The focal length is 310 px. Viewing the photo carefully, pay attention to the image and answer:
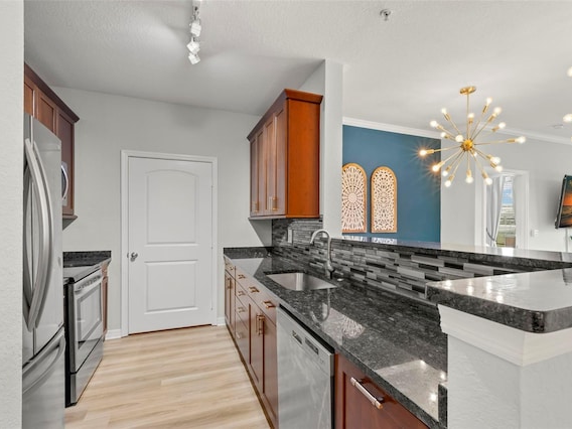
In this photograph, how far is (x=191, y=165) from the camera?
3807 millimetres

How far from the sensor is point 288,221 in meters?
3.50

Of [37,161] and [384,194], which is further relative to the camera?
[384,194]

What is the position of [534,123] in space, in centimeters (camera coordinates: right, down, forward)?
(362, -133, 436)

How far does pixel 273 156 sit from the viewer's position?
9.76ft

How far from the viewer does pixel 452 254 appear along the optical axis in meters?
1.38

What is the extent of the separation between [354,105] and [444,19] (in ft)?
5.39

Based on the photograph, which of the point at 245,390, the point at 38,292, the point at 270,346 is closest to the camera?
the point at 38,292

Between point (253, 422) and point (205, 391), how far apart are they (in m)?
0.55

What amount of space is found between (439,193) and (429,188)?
0.22m

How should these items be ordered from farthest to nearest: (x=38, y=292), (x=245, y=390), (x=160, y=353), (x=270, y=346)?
(x=160, y=353), (x=245, y=390), (x=270, y=346), (x=38, y=292)

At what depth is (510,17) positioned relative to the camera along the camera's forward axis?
82.1 inches

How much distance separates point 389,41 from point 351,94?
1037 mm

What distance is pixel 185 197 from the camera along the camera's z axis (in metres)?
3.79

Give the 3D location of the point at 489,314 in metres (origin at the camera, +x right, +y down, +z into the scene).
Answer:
(0.32, 0.16, 0.47)

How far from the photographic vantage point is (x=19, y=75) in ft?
2.53

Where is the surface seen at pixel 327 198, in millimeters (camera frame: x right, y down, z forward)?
(364, -135, 2645)

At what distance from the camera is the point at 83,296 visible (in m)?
2.42

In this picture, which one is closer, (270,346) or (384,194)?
(270,346)

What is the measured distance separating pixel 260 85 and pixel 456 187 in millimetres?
3422

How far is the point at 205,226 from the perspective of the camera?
152 inches

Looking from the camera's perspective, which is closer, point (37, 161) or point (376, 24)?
point (37, 161)

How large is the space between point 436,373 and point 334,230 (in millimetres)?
1801
